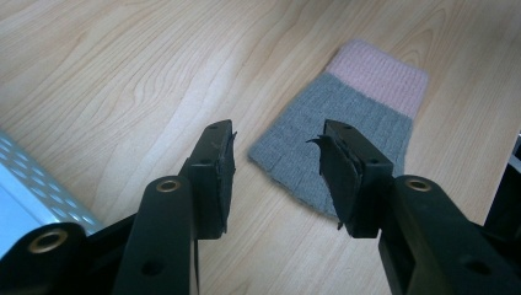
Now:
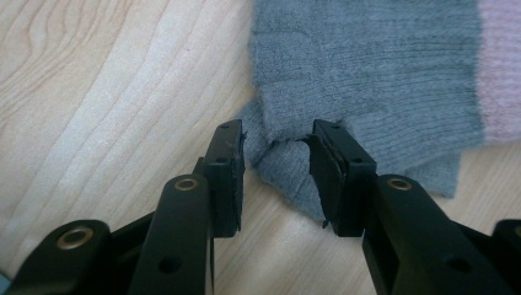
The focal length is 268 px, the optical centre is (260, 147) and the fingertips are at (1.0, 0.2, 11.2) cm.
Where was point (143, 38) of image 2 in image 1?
[200, 95]
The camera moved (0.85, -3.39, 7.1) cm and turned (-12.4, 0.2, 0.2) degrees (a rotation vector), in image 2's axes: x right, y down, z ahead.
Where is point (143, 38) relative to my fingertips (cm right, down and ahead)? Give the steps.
Match in image 1: (200, 95)
Lens distortion: small
With the camera's turn undone = (200, 95) rotated by (12.4, -0.2, -0.2) degrees = (195, 31)
Parallax in x = 195 − 143 = 52 px
Pixels from centre = 195 − 260 = -65 px
Depth = (focal length × move right − pixels from centre × move ahead) / parallax = (268 × 0.85 − (-65) × 7.1) / 52 = (227.8 − (-461.5)) / 52 = 689.3 / 52 = 13.3 cm
Right of the camera = (x − centre x) × depth / focal length = (143 − 260) × 13.3 / 268 = -5.8 cm
Down from the camera = (y − centre y) × depth / focal length = (38 − 147) × 13.3 / 268 = -5.4 cm
Offset = (right, down, depth) − fingertips = (-5.8, -5.4, 13.3) − (1.0, 0.2, 11.2) = (-6.8, -5.6, 2.1) cm
Is that point where the fingertips would close? no
